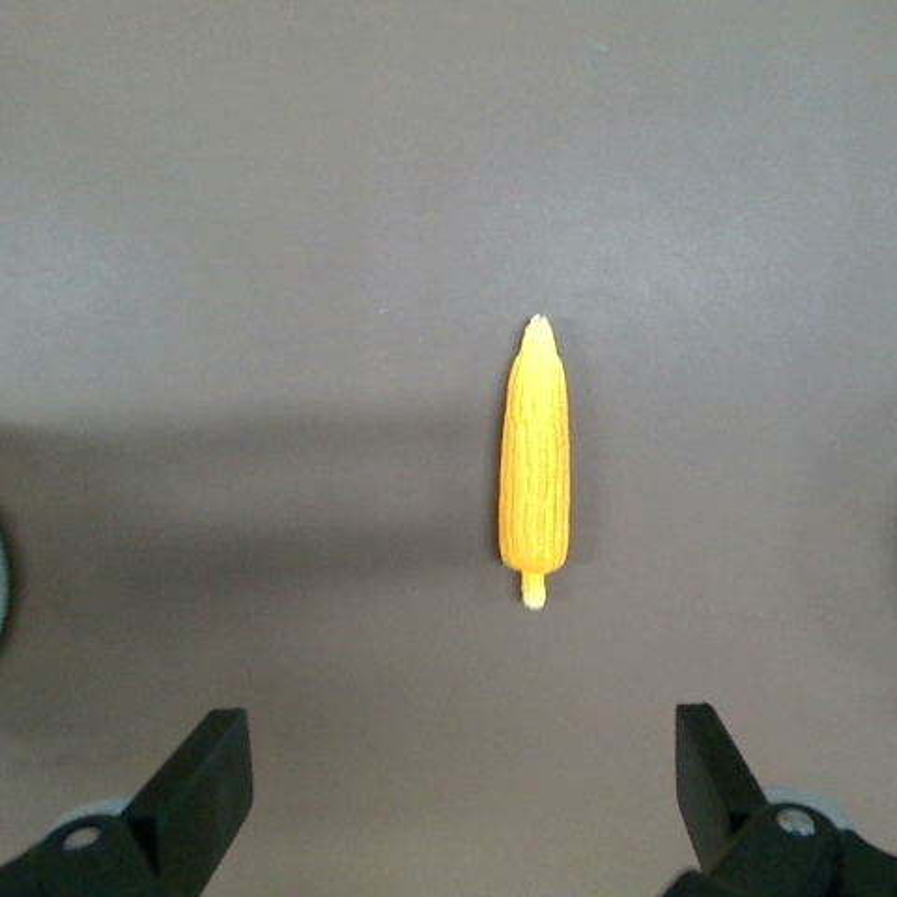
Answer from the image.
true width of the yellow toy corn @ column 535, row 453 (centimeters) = 4.7
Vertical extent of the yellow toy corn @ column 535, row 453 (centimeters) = 4.0
